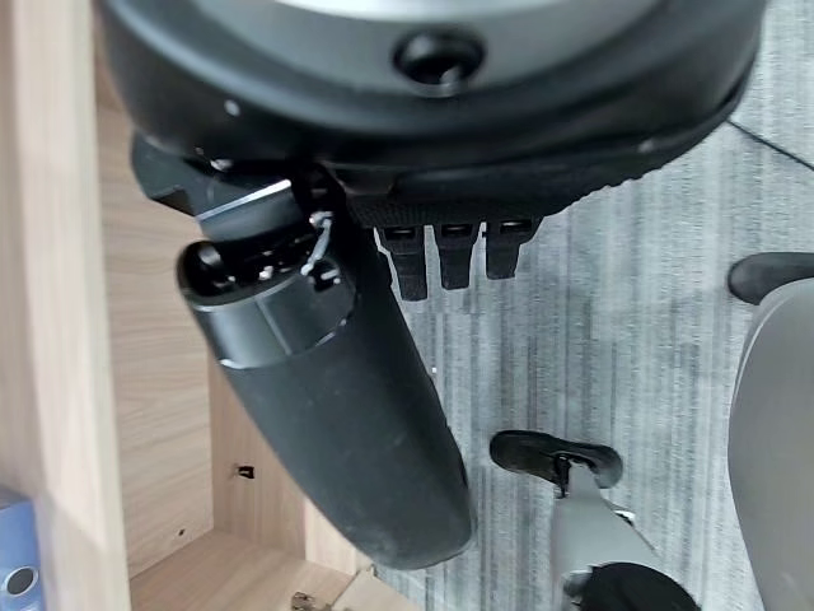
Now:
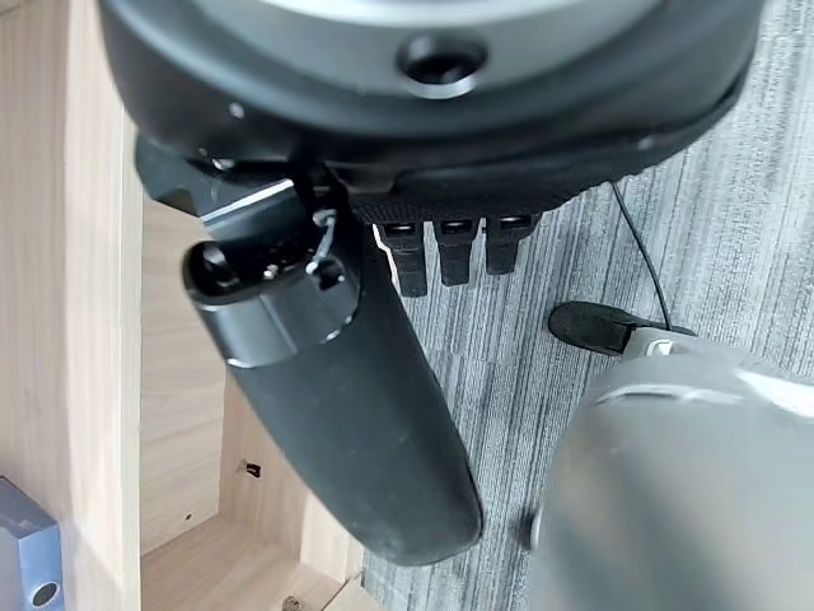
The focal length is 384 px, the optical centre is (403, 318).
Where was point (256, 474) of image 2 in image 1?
[250, 475]
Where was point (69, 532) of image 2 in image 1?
[44, 507]
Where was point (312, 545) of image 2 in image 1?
[316, 538]
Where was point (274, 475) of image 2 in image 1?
[269, 476]
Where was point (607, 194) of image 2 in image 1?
hidden
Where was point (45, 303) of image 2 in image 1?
[4, 260]
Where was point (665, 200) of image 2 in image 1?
hidden
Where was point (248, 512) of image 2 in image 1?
[245, 519]
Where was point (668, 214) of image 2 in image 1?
hidden
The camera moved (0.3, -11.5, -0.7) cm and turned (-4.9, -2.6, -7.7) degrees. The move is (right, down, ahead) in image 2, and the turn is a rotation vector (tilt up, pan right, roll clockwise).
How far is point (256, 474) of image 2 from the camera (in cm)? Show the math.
Match in image 1: (250, 475)
Lens distortion: small
Corrected for the turn = (250, 475) rotated by (4.9, 2.6, 7.7) degrees = (257, 416)
Disparity in y = 416 - 474 = -58 px
Pixels from centre = 416 - 318 = 98 px
Depth = (focal length * move down - pixels from centre * move ahead) / disparity = (384 * (-11.5) - 98 * (-0.7)) / (-58) = (-4416 - (-68.6)) / (-58) = -4347.4 / (-58) = 75.0 cm
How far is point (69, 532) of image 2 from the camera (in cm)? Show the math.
Match in image 1: (44, 507)
Lens distortion: small
Corrected for the turn = (44, 507) rotated by (4.9, 2.6, 7.7) degrees = (68, 417)
Disparity in y = 417 - 532 = -115 px
Pixels from centre = 417 - 318 = 99 px
Depth = (focal length * move down - pixels from centre * move ahead) / disparity = (384 * (-11.5) - 99 * (-0.7)) / (-115) = (-4416 - (-69.3)) / (-115) = -4346.7 / (-115) = 37.8 cm
